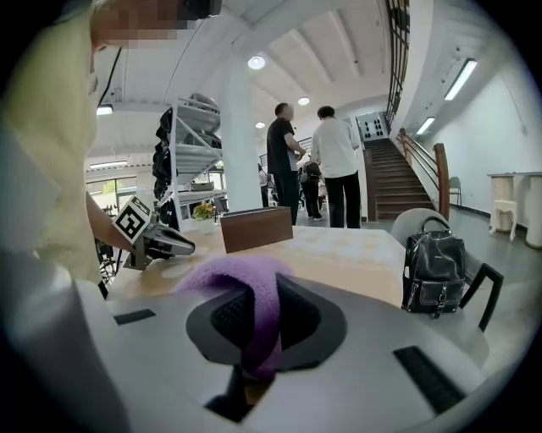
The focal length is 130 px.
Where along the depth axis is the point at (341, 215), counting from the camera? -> approx. 52.1 inches
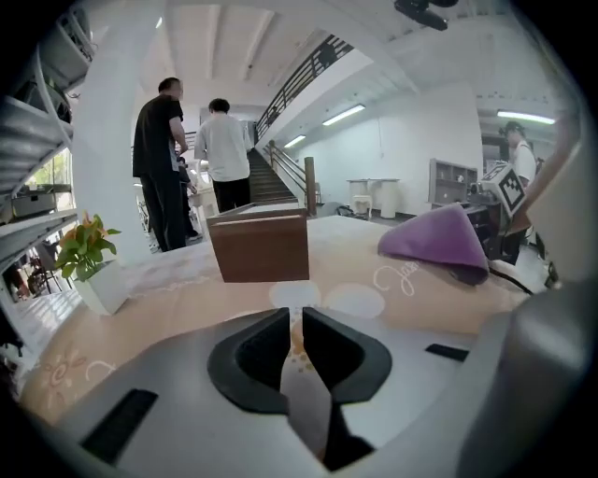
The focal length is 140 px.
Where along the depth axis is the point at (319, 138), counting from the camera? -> approx. 148.3 inches
